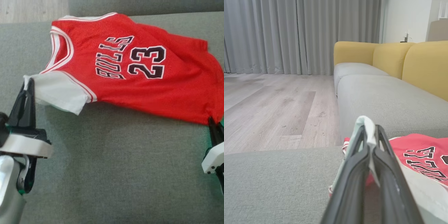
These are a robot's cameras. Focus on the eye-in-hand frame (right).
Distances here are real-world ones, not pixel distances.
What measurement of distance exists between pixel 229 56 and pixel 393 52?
2995 millimetres

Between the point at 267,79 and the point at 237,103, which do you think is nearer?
the point at 237,103

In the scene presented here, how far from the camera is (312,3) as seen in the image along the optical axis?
3.118 meters

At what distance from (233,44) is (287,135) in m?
2.889

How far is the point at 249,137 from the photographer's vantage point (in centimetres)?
118.4

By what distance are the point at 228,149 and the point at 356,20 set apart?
3099 mm

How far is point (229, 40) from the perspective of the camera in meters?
3.281

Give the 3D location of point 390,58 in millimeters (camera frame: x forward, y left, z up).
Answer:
(1787, -595, 592)

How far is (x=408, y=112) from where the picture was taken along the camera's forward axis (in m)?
0.608

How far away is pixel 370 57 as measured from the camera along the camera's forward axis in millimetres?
2600

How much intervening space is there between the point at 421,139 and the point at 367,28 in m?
3.422

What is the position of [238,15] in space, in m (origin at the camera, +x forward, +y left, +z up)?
(3.159, 1.613, 1.621)

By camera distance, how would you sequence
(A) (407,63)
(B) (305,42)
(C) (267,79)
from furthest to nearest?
1. (B) (305,42)
2. (C) (267,79)
3. (A) (407,63)

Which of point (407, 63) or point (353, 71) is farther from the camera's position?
point (353, 71)

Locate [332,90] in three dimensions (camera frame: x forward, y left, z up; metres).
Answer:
(2.365, 0.033, 0.295)

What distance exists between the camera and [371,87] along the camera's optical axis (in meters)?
0.973

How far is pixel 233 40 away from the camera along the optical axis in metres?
3.285

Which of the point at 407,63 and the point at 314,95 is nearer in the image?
the point at 407,63

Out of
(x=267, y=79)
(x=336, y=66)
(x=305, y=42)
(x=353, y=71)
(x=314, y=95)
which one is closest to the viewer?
(x=353, y=71)

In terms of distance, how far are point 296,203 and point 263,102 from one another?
176.3 cm

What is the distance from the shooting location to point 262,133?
123.2 centimetres

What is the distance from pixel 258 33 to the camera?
3.261 meters

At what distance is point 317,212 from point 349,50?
263.1cm
